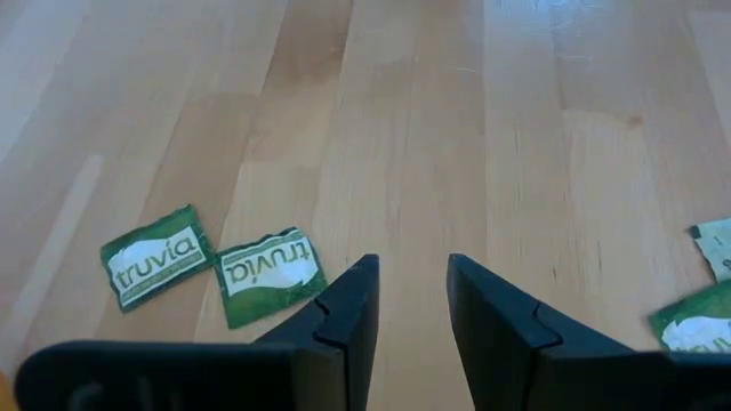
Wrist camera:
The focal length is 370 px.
Prompt: I'd like to know the width of the pale green packet located at (270, 274). Give it in centimeters.
Response: 4.9 cm

Prompt: How far is the pale green packet located at (270, 274) from where the picture was taken in centimeters?
Response: 18.4 cm

